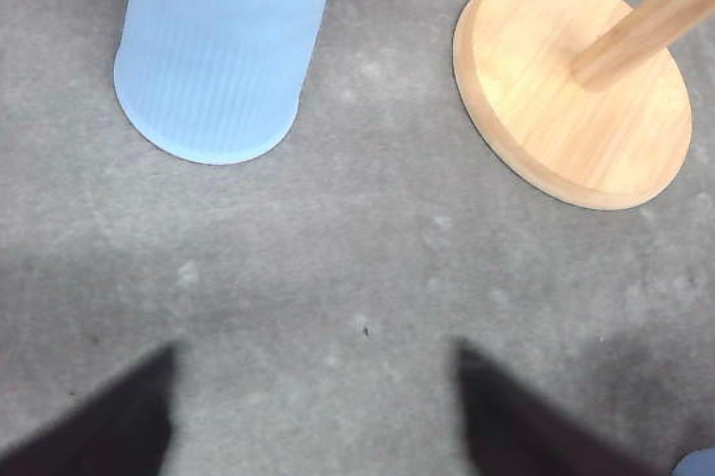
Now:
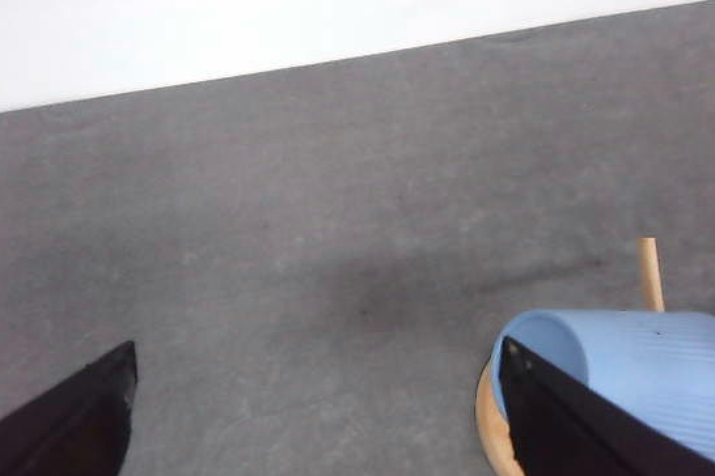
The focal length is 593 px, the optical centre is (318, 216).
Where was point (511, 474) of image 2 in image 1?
[498, 128]
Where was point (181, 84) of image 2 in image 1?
out of view
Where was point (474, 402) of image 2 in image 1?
[452, 46]
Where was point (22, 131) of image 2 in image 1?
out of view
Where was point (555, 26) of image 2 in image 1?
out of view
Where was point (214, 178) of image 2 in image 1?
out of view
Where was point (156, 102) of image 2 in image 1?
out of view
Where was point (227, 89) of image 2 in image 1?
out of view
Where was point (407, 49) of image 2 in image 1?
out of view
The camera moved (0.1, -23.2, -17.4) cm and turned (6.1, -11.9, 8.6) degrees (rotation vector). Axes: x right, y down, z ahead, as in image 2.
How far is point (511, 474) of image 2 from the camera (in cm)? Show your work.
In image 1: (498, 128)
Lens distortion: small
With the camera's turn undone = (498, 128) rotated by (-6.1, 11.9, -8.6) degrees = (628, 149)
Disparity in y = 149 − 474 = -325 px
Pixels from centre = 149 − 216 = -67 px
Depth = (focal length × move down − pixels from centre × move ahead) / disparity = (593 × (-23.2) − (-67) × (-17.4)) / (-325) = (-13757.6 − 1165.8) / (-325) = -14923.4 / (-325) = 45.9 cm
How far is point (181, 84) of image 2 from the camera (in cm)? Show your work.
In image 1: out of view, so can't triangulate
Estimated depth ≈ 64.1 cm
